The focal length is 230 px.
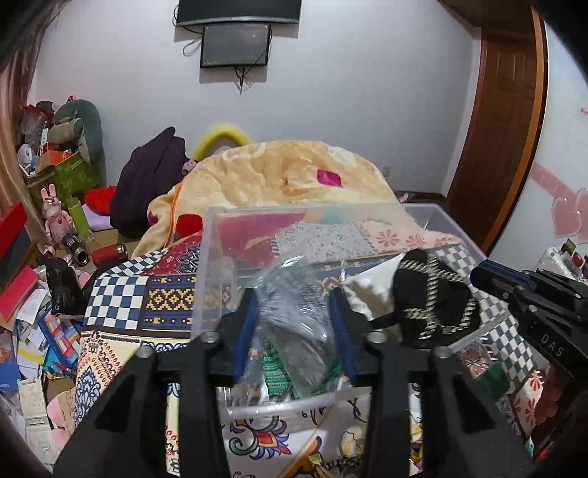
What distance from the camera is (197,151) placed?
1299 mm

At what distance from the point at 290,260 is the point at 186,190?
0.56 meters

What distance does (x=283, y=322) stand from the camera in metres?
0.12

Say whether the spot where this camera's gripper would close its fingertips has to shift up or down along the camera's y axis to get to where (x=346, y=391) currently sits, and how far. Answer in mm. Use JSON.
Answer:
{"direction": "down", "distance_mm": 38}

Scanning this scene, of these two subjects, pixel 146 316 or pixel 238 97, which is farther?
pixel 238 97

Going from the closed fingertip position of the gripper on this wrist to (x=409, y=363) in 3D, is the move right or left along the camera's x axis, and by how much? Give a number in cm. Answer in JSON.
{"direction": "right", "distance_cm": 4.2}

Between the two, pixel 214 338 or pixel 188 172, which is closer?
pixel 214 338

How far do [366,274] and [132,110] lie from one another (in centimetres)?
161.0

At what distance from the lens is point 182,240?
0.38 m

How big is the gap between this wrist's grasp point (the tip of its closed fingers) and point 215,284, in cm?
6.1

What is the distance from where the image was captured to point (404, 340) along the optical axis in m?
0.14

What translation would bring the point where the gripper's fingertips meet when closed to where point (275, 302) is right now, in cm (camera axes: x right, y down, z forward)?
(-1.1, 0.4, 0.1)

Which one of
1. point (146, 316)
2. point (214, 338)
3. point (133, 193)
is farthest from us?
point (133, 193)

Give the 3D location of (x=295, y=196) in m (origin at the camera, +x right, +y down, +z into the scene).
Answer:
(0.003, -0.114, 0.615)

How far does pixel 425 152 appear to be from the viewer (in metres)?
1.71

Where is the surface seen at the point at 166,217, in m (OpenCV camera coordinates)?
(-0.321, -0.050, 0.503)

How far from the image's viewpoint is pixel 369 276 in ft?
0.62

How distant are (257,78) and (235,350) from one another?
1474 mm

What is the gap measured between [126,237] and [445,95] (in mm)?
2412

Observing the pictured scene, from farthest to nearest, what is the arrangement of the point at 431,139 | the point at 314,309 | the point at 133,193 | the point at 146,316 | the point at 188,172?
the point at 431,139 → the point at 188,172 → the point at 133,193 → the point at 146,316 → the point at 314,309

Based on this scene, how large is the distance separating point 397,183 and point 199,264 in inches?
81.53

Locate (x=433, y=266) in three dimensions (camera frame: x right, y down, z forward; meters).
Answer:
(0.123, 0.025, 0.171)

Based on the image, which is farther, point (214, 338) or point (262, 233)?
point (262, 233)

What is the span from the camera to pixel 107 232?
65.3 cm

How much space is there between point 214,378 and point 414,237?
0.876 ft

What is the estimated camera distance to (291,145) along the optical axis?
0.73 metres

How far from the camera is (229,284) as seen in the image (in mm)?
207
